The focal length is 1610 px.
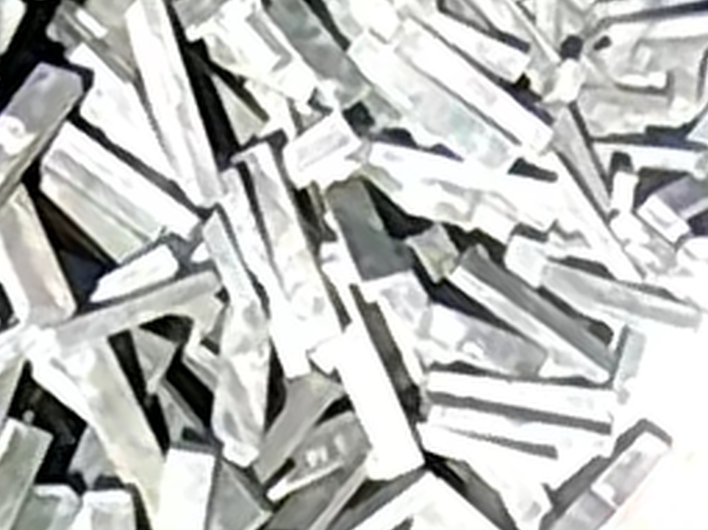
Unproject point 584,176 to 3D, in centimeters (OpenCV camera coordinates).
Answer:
(7.8, -3.0, 54.0)

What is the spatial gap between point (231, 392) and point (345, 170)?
8.6cm

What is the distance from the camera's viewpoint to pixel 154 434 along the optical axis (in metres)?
0.429

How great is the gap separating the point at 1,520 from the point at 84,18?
0.479 feet

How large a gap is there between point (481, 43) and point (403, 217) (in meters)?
0.063

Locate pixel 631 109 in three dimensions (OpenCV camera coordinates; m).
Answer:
(0.105, -0.059, 0.601)

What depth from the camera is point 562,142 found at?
0.538 m

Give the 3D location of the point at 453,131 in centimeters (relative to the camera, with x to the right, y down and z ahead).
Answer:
(3.1, -4.0, 48.9)

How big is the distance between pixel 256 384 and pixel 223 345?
15 mm

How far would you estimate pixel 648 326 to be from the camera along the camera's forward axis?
524mm

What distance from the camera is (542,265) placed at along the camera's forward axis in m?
0.530

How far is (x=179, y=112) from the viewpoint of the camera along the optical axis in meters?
0.452

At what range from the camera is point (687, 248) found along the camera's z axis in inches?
21.06

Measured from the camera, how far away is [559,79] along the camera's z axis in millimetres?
537

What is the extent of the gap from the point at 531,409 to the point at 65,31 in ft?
0.587

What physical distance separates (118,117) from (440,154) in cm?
9.7

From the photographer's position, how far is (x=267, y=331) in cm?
45.9

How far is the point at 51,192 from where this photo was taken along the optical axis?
1.465 ft
